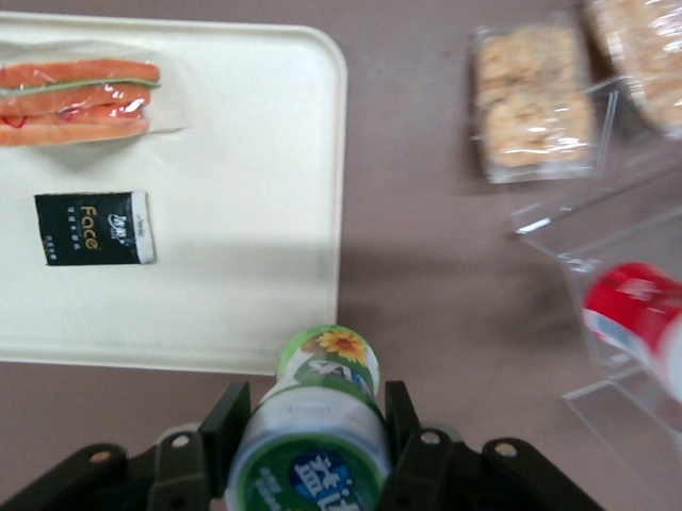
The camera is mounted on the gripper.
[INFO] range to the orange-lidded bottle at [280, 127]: not visible
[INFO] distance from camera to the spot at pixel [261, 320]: 0.336 m
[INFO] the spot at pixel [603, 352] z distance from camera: 0.340 m
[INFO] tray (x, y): [266, 213]
